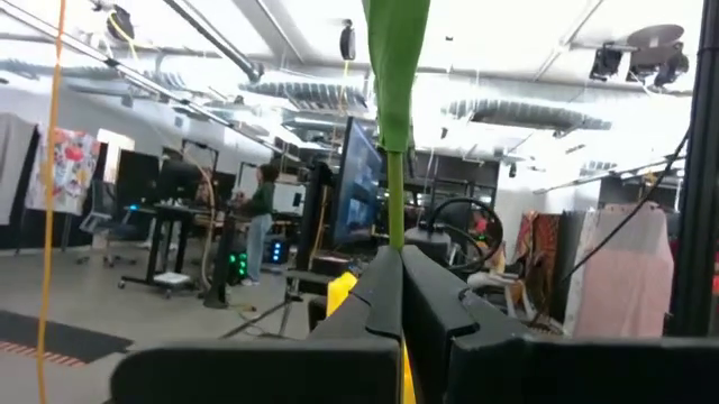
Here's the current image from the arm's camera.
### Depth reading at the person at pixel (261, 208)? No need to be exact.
16 feet

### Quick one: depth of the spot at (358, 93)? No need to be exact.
15 feet

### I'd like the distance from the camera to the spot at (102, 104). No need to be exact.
17 feet

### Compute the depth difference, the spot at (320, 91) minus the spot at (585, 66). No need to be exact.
3 feet

